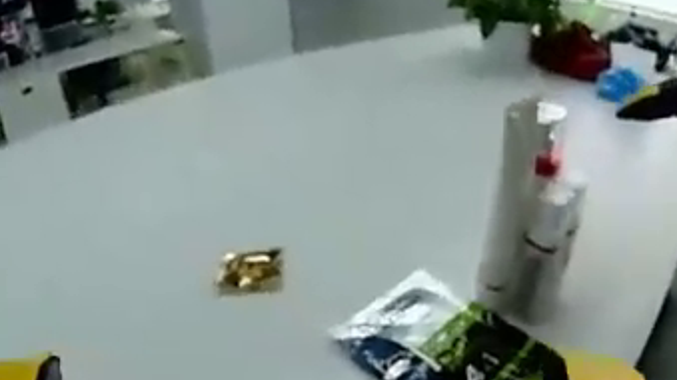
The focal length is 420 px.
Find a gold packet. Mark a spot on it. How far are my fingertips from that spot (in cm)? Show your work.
Where the fingertips would meet: at (279, 344), depth ≈ 12.4 cm
Gold packet: at (252, 273), depth ≈ 42.0 cm
Forward = object depth − fingertip depth = 42.0 − 12.4 = 29.6 cm
Right of the fingertips ≈ -3.3 cm
Down from the fingertips ≈ 4.3 cm
Total distance = √(forward² + right² + down²) = √(29.6² + (-3.3)² + 4.3²) = 30.1 cm
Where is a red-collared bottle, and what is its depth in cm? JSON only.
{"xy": [556, 223], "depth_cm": 26.1}
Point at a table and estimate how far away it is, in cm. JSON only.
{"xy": [210, 147], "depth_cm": 73.0}
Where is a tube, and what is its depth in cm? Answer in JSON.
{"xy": [522, 189], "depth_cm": 26.8}
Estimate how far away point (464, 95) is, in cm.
85.5
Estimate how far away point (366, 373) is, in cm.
29.6
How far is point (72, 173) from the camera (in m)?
0.71
